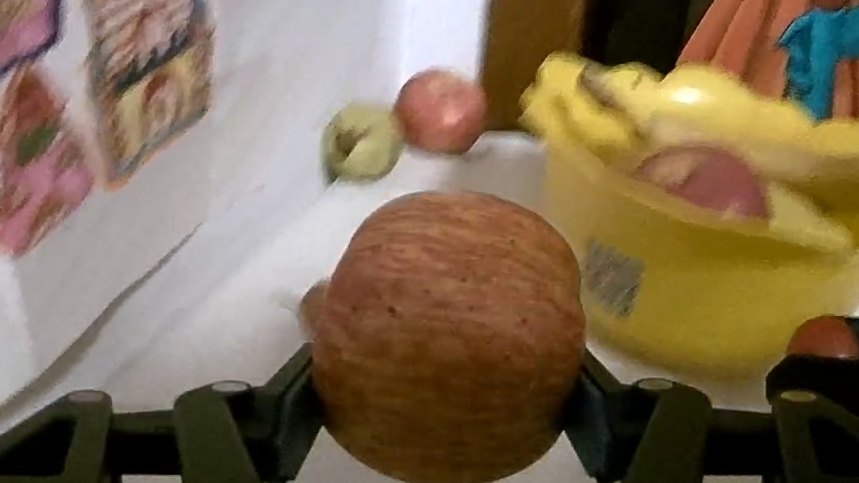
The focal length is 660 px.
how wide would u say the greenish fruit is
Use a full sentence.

Edge to edge, the greenish fruit spans 55 mm.

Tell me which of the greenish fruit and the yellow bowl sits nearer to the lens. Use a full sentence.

When the greenish fruit and the yellow bowl are compared by distance to the camera, the closer is the yellow bowl.

